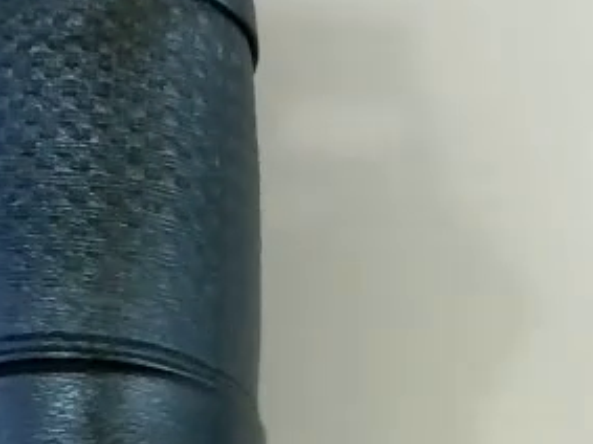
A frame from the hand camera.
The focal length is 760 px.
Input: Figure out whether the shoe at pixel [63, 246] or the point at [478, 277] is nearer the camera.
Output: The shoe at pixel [63, 246].
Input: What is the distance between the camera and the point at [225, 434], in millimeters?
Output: ~112mm.
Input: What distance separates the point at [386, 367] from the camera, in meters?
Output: ~0.199m.
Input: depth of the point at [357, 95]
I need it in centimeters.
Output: ~18.8cm.
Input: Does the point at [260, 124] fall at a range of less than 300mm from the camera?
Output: Yes.
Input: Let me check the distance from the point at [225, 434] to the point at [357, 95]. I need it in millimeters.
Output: ~102mm.
